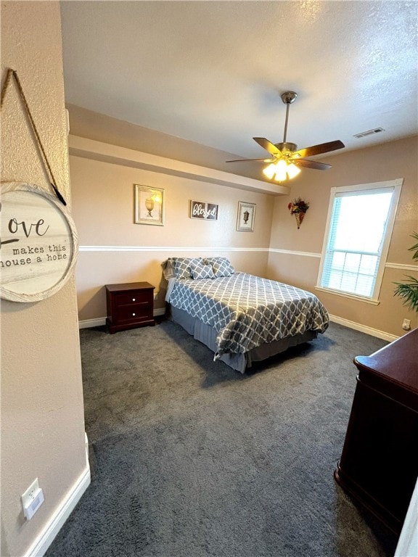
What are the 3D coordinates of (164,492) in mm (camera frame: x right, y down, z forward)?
(-245, 1172, 1245)

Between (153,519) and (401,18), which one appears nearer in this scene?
(153,519)

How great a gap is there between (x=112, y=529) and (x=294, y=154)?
9.67 ft

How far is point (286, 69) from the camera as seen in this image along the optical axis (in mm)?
1844

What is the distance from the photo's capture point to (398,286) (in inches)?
122

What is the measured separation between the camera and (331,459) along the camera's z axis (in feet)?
4.85

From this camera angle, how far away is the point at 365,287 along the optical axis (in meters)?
3.49

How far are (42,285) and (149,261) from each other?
2744mm

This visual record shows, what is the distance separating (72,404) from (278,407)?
155cm

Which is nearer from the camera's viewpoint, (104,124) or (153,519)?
(153,519)

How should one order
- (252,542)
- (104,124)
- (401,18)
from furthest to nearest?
(104,124), (401,18), (252,542)

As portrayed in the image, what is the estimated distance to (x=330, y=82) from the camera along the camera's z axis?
1976 millimetres

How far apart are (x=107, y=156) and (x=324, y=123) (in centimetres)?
261

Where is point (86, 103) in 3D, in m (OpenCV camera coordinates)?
(-1.32, -1.90, 2.46)

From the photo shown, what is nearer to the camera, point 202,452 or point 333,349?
point 202,452

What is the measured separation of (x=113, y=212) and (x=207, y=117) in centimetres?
169

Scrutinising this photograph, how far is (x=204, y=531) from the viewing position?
1089 mm

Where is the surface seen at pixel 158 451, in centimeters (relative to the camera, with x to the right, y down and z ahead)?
(-33, 112, 147)

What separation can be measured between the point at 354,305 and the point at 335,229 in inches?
50.5

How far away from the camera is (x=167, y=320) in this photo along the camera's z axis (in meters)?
3.60

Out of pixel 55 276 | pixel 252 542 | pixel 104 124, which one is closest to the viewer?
pixel 55 276

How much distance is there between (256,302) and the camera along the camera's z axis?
248cm

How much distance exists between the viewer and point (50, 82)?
84cm
